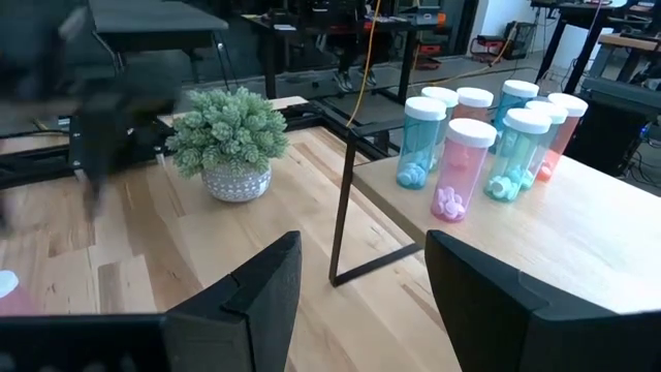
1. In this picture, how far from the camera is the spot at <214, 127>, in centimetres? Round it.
Approx. 38 cm
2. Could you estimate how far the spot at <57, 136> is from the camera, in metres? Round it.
Approx. 0.58 m
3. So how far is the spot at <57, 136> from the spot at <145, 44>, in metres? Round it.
Approx. 0.33 m
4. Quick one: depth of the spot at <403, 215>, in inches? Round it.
Approx. 9 in
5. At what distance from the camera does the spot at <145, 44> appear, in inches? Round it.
Approx. 31 in
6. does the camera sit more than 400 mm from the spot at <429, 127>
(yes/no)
No
